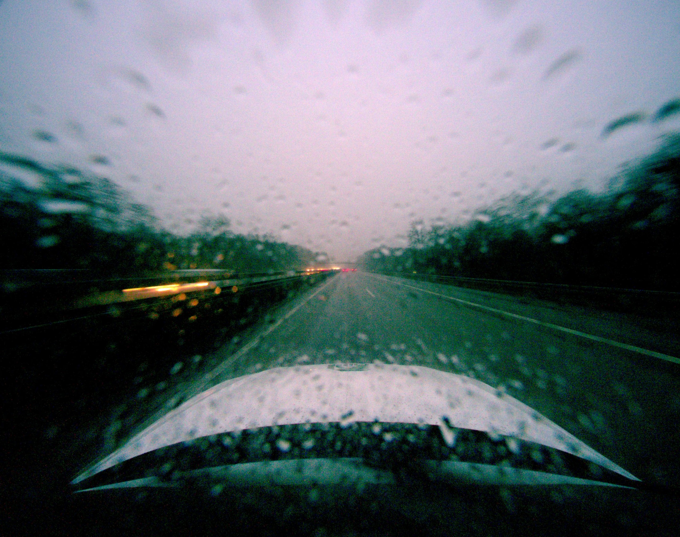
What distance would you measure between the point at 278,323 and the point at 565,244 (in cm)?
3935

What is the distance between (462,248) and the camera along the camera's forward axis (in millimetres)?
46635

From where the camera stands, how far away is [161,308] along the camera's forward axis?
537 cm

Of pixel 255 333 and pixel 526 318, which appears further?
pixel 526 318

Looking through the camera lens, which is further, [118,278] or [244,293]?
[244,293]

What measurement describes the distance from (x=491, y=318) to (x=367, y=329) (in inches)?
154

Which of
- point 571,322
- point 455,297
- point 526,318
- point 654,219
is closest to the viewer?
point 571,322

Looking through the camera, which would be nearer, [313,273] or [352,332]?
[352,332]

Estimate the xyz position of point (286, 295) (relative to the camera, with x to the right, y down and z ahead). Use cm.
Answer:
(-292, 141, 1274)

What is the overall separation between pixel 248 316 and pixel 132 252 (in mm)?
40298

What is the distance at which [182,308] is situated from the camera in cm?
587

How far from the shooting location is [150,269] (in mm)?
38126

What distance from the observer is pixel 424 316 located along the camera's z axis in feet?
25.8

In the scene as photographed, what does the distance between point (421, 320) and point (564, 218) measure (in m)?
38.0

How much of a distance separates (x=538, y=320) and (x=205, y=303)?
364 inches

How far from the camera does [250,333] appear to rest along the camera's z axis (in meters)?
5.93

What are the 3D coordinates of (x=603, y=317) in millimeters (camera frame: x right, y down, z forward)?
(7627, 1480, 7497)

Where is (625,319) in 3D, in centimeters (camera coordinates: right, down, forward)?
(799, 147, 725)

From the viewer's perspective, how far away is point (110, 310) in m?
4.90

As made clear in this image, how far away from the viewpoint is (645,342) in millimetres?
4908

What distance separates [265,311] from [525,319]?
8.10m

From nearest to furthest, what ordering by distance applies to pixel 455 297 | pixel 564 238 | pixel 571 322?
pixel 571 322 → pixel 455 297 → pixel 564 238

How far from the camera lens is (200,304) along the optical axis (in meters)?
6.65
